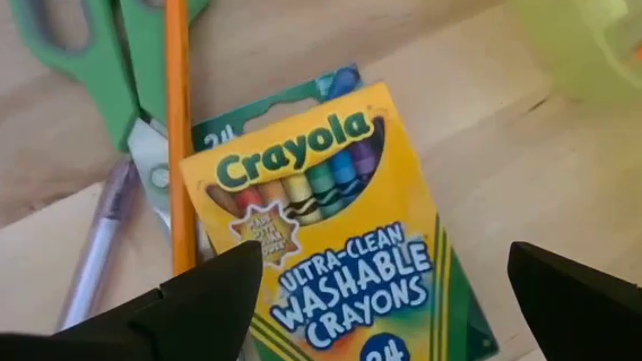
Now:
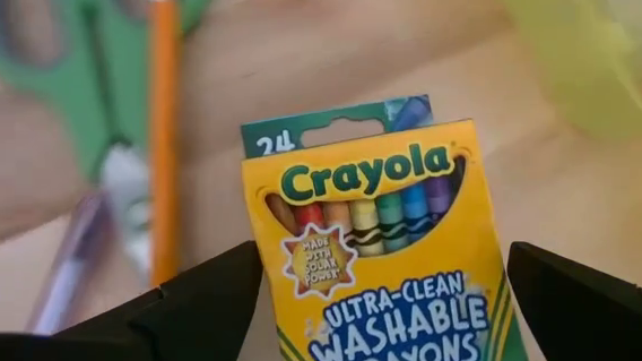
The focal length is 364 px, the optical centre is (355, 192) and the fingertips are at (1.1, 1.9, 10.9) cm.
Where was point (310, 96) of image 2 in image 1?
[307, 72]
